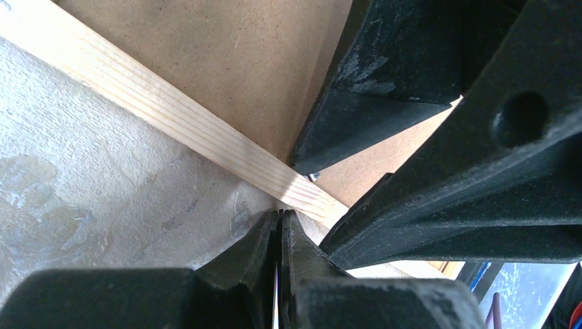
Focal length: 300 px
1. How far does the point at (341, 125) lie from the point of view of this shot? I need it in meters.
Roughly 0.121 meters.
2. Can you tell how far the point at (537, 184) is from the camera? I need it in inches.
I'd estimate 2.8 inches.
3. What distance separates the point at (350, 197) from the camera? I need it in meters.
I'd estimate 0.168 meters.
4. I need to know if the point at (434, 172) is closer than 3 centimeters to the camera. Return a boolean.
false
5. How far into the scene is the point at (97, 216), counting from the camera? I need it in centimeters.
Roughly 10.7 centimeters from the viewpoint.
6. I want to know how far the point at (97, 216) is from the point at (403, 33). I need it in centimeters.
Somewhere around 12.4 centimeters.
